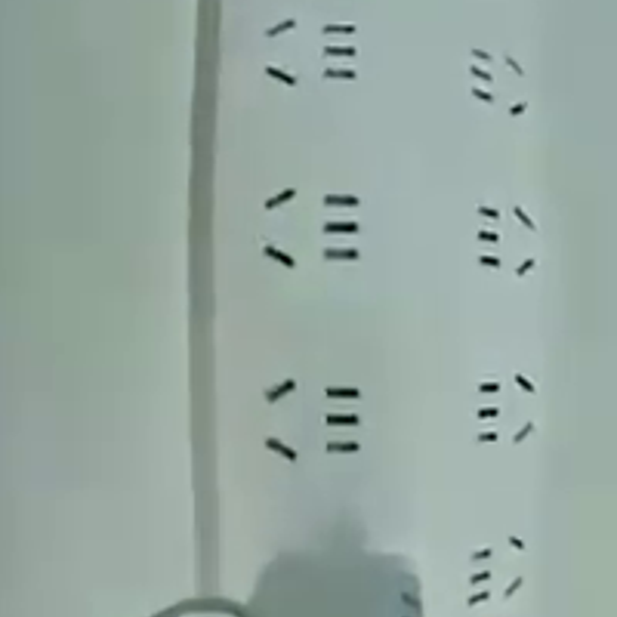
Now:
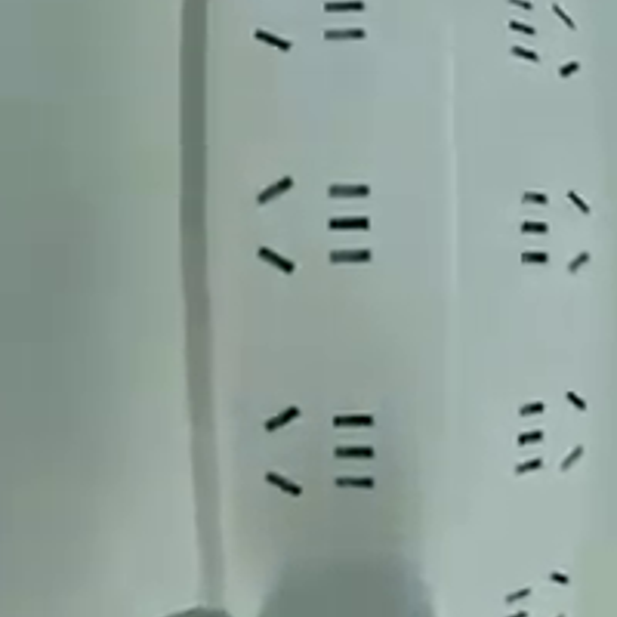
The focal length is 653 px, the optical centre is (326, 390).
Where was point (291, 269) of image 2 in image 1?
[292, 264]
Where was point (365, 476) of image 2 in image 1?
[352, 441]
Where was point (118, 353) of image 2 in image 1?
[135, 344]
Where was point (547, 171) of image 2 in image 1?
[499, 190]
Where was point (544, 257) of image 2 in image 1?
[496, 261]
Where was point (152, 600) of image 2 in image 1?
[147, 572]
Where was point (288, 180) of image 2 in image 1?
[290, 191]
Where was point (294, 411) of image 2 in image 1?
[291, 384]
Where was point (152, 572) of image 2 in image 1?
[161, 545]
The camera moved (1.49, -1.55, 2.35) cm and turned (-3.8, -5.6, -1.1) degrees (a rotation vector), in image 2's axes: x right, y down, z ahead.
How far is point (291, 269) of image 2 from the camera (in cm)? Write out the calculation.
Match in image 1: (292, 264)
Lens distortion: small
Without the rotation = (292, 264) rotated by (3.8, 5.6, 1.1) degrees = (359, 218)
Parallax in x = 359 - 291 = 68 px
Pixels from centre = 359 - 326 = 33 px
Depth = (focal length * move right - pixels from centre * move ahead) / parallax = (653 * 1.49 - 33 * 2.35) / 68 = (972.97 - 77.55) / 68 = 895.42 / 68 = 13.2 cm
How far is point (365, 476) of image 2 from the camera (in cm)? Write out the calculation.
Match in image 1: (352, 441)
Lens distortion: small
Without the rotation = (352, 441) rotated by (3.8, 5.6, 1.1) degrees = (416, 399)
Parallax in y = 399 - 476 = -77 px
Pixels from centre = 399 - 390 = 9 px
Depth = (focal length * move down - pixels from centre * move ahead) / parallax = (653 * (-1.55) - 9 * 2.35) / (-77) = (-1012.15 - 21.15) / (-77) = -1033.3 / (-77) = 13.4 cm
